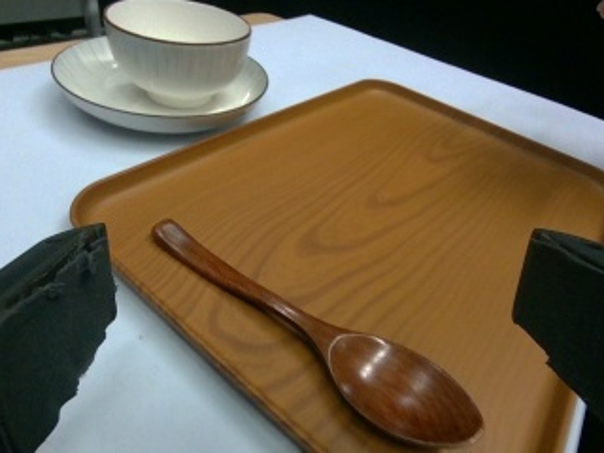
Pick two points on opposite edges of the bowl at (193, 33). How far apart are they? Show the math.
True size ~ 10.0 cm
Edge pixels: (114, 53), (246, 53)
Size in pixels = 246 - 114 = 132 px
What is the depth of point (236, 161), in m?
0.310
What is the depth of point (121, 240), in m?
0.230
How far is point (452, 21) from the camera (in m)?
1.076
